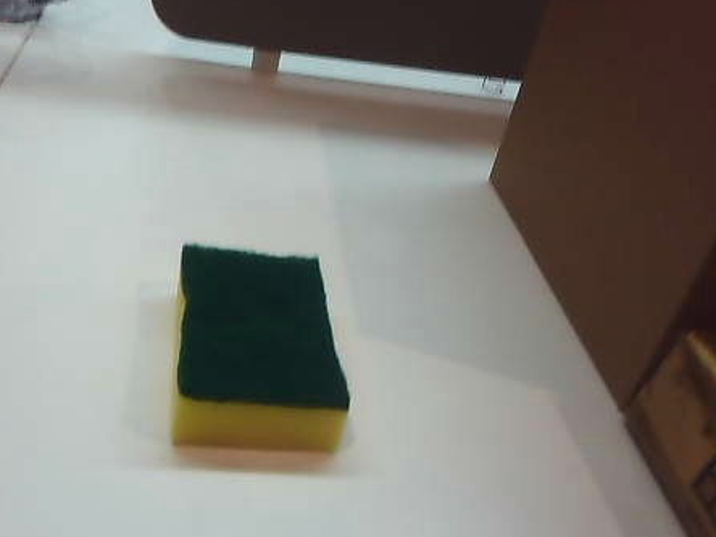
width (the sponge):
68 millimeters
